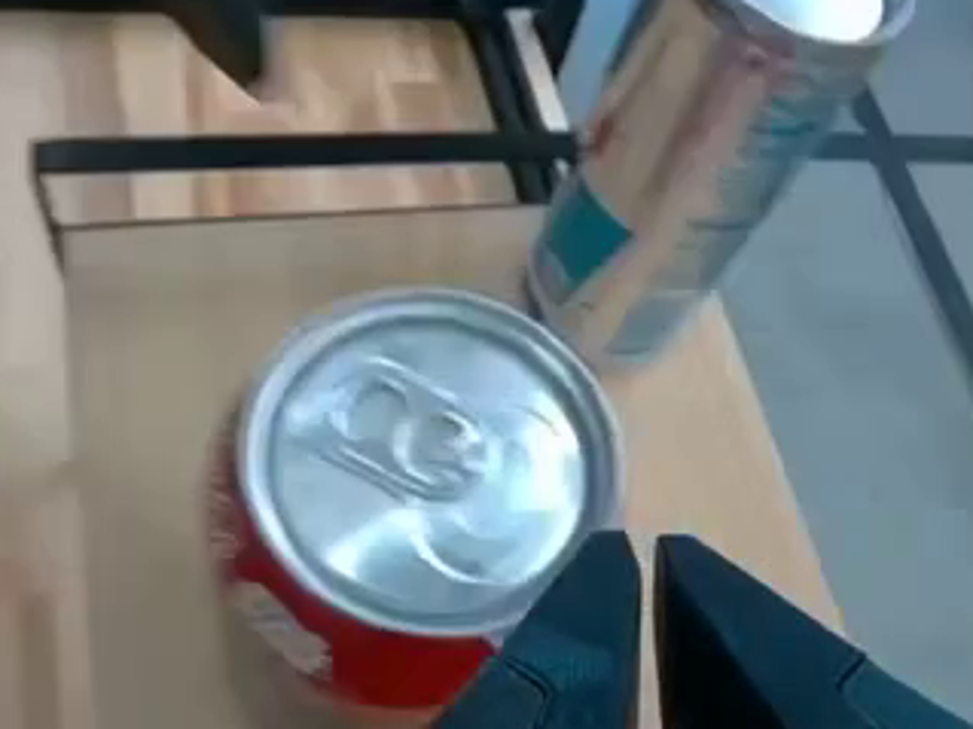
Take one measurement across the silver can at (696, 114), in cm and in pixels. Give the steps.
Actual span: about 4.8 cm
Opposite edges: (614, 58), (788, 177)
Apparent span = sqrt((788 - 614)^2 + (177 - 58)^2) = 211 px
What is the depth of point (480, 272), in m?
0.308
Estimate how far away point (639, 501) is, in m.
0.288
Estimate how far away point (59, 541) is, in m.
0.380
